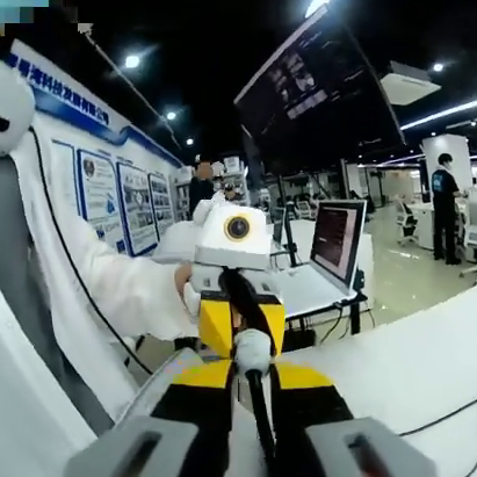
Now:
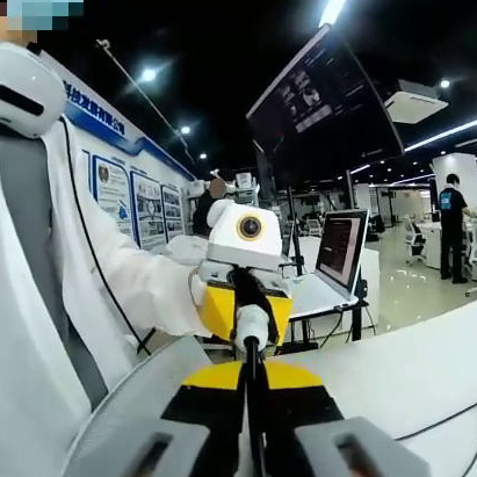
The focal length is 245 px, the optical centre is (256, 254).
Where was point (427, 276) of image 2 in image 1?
[420, 257]
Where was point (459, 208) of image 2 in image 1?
[450, 191]
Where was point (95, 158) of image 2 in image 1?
[80, 152]
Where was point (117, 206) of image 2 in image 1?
[105, 199]
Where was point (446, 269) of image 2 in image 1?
[439, 251]
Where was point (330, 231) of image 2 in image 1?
[324, 221]
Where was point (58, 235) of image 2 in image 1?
[37, 257]
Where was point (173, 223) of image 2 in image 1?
[162, 212]
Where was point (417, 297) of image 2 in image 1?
[410, 279]
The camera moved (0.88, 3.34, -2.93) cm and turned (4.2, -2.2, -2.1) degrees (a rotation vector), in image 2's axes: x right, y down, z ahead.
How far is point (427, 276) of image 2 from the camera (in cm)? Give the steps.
Match in image 1: (420, 257)
Lens distortion: too large to triangulate
Depth by eye ≈ 312.8 cm
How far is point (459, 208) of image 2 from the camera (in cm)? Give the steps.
Match in image 1: (450, 191)
Lens distortion: too large to triangulate
Depth by eye ≈ 243.4 cm
